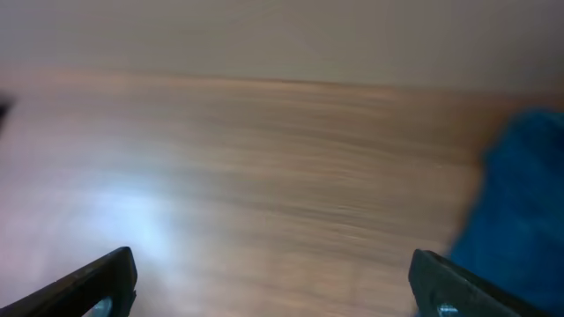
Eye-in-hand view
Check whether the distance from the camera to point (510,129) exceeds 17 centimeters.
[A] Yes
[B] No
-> [A]
